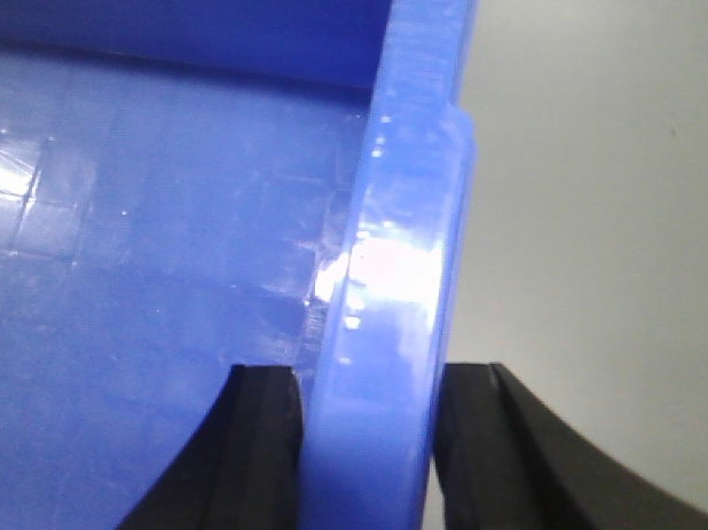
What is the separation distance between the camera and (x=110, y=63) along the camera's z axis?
0.295 meters

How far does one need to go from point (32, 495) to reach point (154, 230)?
0.134m

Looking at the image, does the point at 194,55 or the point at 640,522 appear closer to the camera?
the point at 640,522

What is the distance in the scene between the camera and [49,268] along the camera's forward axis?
28.6cm

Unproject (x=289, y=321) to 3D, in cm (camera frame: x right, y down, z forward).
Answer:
(-3.1, 2.7, 27.5)

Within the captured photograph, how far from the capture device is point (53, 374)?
267 millimetres

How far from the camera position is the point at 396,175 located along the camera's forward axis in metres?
0.113

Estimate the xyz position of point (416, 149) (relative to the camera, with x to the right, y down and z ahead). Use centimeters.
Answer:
(1.3, -2.3, 11.4)

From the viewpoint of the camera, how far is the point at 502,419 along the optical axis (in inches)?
3.68

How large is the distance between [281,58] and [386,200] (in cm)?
16.6

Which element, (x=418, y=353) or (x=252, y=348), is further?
(x=252, y=348)

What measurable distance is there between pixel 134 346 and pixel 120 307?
0.020 meters

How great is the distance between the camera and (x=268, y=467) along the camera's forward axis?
80mm

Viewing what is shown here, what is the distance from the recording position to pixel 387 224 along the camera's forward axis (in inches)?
4.30

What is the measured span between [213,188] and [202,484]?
0.705 ft

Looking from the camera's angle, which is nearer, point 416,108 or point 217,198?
point 416,108

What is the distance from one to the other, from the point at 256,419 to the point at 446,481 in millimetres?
33

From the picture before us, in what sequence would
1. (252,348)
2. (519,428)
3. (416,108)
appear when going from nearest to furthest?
(519,428)
(416,108)
(252,348)

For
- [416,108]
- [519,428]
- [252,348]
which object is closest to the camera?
[519,428]

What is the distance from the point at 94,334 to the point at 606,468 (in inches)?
9.43

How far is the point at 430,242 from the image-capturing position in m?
0.108

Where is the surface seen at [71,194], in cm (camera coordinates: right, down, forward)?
(-14.5, -3.7, 29.4)

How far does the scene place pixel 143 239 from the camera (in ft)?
0.888
